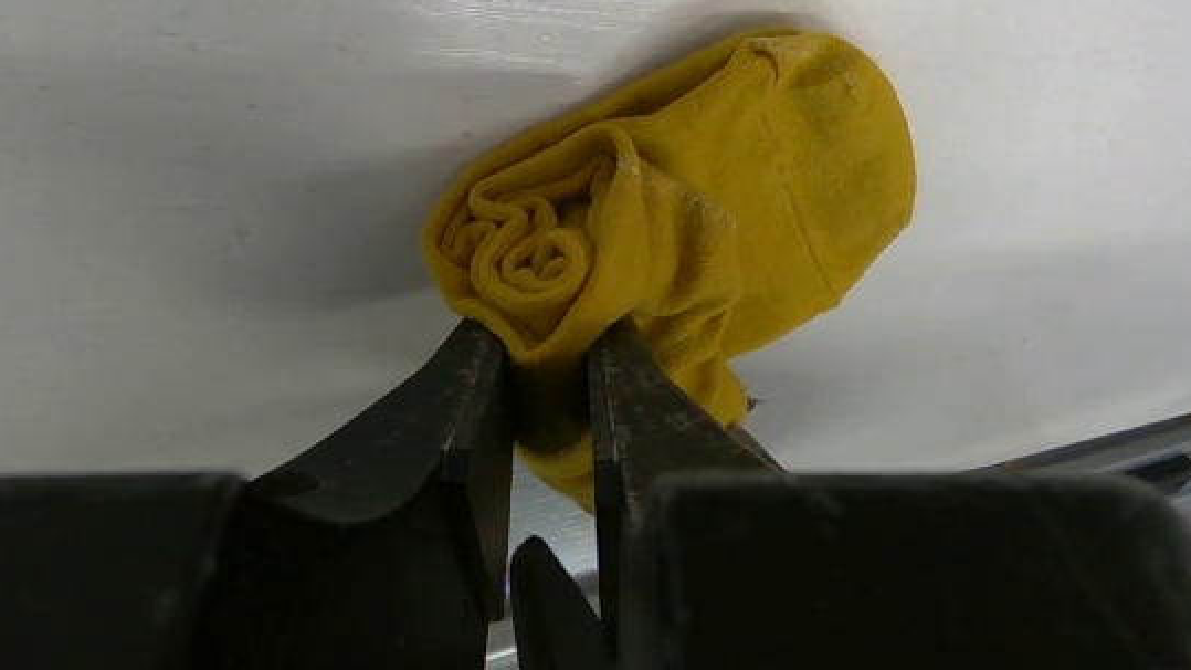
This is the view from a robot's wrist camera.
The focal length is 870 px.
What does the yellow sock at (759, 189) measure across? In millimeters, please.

73mm

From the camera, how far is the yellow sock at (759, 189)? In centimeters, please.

15.6cm

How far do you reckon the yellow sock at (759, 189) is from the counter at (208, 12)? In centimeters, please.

9.4cm

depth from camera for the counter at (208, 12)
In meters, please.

0.107m

